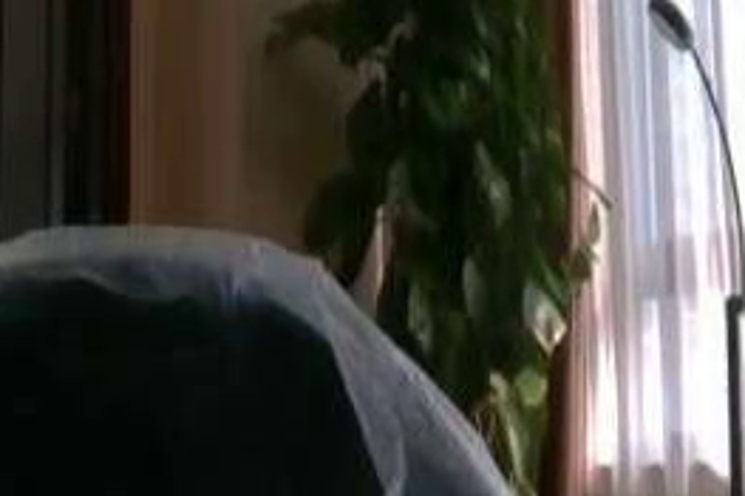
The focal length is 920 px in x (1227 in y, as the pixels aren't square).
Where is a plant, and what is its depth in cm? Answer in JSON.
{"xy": [460, 168], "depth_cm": 218.8}
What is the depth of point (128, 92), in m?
2.52
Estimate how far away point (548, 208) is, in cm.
228.3
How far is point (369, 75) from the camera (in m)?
2.65
